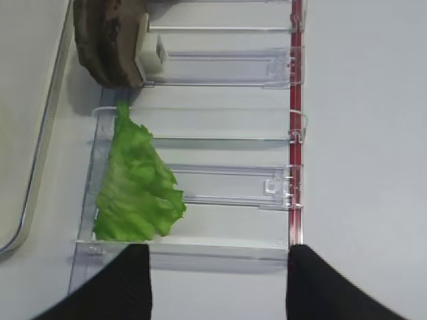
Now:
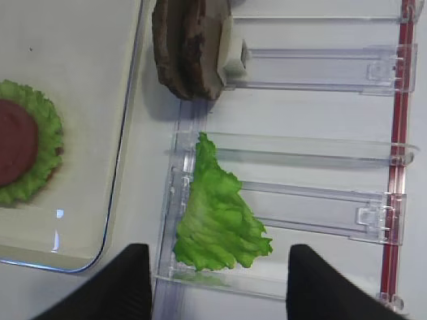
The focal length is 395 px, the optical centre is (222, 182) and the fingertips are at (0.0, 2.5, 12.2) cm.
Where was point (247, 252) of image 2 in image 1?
[163, 216]
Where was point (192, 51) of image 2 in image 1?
[109, 31]
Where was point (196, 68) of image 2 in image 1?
[112, 48]
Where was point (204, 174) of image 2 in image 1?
[120, 135]
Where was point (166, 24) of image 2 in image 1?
[85, 9]
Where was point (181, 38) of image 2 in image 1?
[99, 22]
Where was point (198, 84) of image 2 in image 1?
[115, 65]
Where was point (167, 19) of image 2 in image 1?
[87, 5]
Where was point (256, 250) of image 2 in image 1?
[170, 209]
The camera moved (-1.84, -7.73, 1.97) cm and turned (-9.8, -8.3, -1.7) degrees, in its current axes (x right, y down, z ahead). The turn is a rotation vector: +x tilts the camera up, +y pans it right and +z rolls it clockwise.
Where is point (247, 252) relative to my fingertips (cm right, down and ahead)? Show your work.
Match in image 1: (163, 216)
Lens distortion: small
With the camera's turn undone = (163, 216) rotated by (9.8, 8.3, 1.7) degrees = (221, 147)
Shift in y = 147 - 252 = -105 px
Pixels from centre = 147 - 182 = -35 px
Depth = (focal length * move down - pixels from centre * move ahead) / shift = (395 * (-7.73) - (-35) * 1.97) / (-105) = (-3053.35 - (-68.95)) / (-105) = -2984.4 / (-105) = 28.4 cm
Right of the camera = (x - centre x) * depth / focal length = (247 - 222) * 28.4 / 395 = 1.8 cm
Down from the camera = (y - centre y) * depth / focal length = (252 - 182) * 28.4 / 395 = 5.0 cm
From the fingertips = (right, down, depth) - fingertips = (1.8, 5.0, 28.4) - (0.0, 2.5, 12.2) = (1.8, 2.5, 16.2) cm
If I closed now, would that point be between the fingertips? no
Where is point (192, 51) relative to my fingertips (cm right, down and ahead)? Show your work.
Match in image 1: (109, 31)
Lens distortion: small
With the camera's turn undone = (109, 31) rotated by (9.8, 8.3, 1.7) degrees = (168, -49)
Shift in y = -49 - 51 = -100 px
Pixels from centre = -49 - 182 = -231 px
Depth = (focal length * move down - pixels from centre * move ahead) / shift = (395 * (-7.73) - (-231) * 1.97) / (-100) = (-3053.35 - (-455.07)) / (-100) = -2598.28 / (-100) = 26.0 cm
Right of the camera = (x - centre x) * depth / focal length = (192 - 222) * 26.0 / 395 = -2.0 cm
Down from the camera = (y - centre y) * depth / focal length = (51 - 182) * 26.0 / 395 = -8.6 cm
From the fingertips = (right, down, depth) - fingertips = (-2.0, -8.6, 26.0) - (0.0, 2.5, 12.2) = (-2.0, -11.1, 13.8) cm
If I closed now, would that point be between the fingertips? no
